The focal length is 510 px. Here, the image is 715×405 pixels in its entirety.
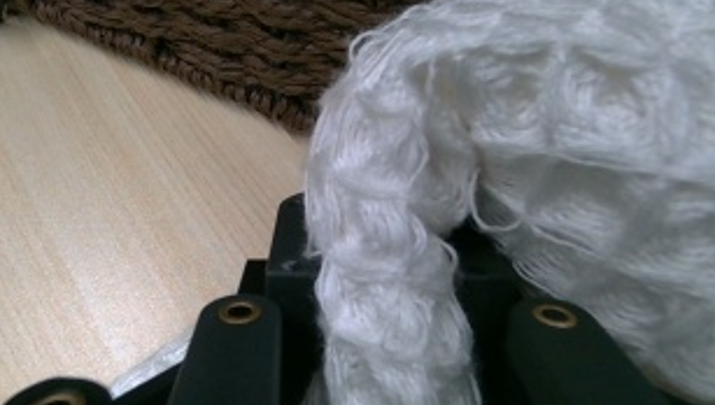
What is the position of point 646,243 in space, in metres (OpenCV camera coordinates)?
(0.042, 0.006, 0.077)

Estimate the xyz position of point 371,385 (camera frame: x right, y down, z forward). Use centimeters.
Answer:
(0.2, 2.5, 7.0)

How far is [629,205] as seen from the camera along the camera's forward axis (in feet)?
0.25

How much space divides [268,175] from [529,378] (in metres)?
0.10

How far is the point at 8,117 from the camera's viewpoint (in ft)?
0.49

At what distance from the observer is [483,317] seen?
80 millimetres

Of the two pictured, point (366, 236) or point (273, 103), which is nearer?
point (366, 236)

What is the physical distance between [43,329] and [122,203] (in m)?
0.04

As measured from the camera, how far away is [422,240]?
2.94 inches

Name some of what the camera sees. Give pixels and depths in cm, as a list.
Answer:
- white knitted cloth (578,150): 7.4 cm

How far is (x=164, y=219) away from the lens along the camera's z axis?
5.31 inches

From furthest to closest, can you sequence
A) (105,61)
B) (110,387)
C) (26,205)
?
(105,61) > (26,205) > (110,387)

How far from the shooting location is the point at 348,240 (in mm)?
76

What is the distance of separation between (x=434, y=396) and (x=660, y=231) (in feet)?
0.13

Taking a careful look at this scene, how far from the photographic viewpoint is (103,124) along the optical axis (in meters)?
0.15

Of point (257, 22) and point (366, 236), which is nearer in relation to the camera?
point (366, 236)

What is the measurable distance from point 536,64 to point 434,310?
0.124 feet

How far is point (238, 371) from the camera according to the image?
2.35 inches
